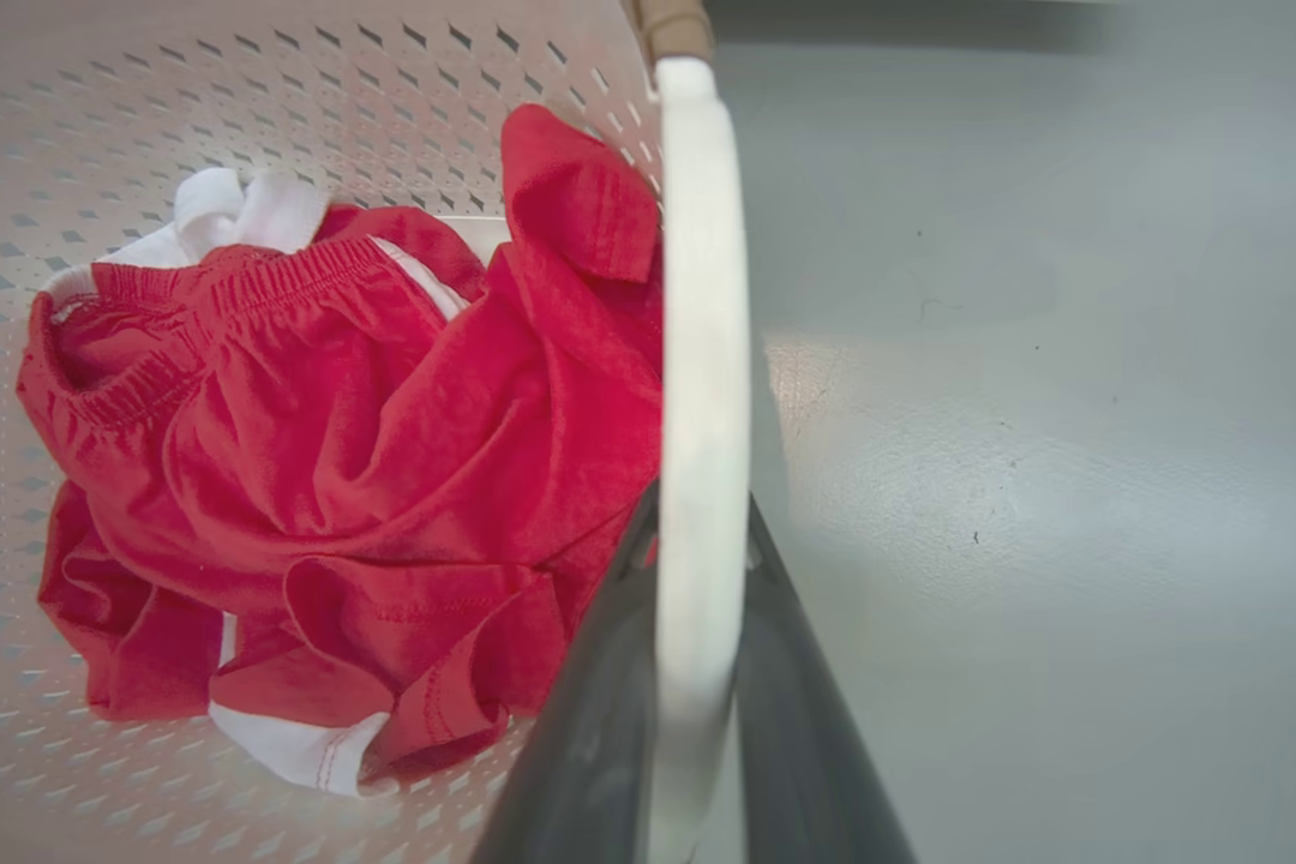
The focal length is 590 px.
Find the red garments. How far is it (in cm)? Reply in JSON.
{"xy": [348, 479], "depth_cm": 17.0}
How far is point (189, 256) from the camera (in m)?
0.216
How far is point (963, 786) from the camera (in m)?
0.206
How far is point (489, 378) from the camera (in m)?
0.174
